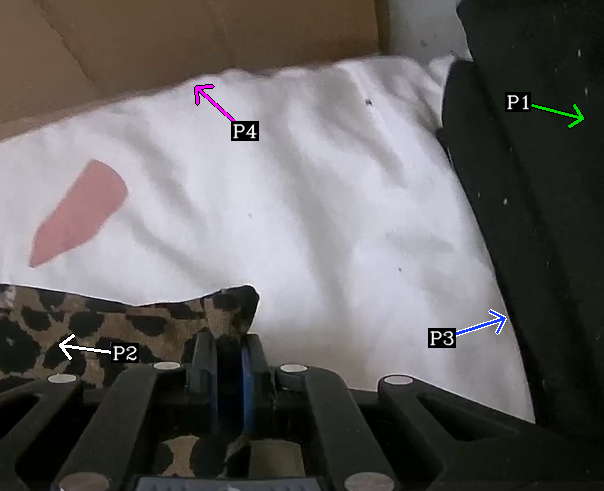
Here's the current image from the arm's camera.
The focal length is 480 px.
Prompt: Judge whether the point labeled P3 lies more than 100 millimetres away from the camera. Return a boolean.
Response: True

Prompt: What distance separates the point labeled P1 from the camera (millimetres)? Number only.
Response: 189

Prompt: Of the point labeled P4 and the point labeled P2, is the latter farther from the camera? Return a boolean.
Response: False

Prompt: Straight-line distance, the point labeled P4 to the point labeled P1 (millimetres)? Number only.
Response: 242

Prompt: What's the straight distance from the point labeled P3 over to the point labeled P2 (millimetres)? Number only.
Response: 180

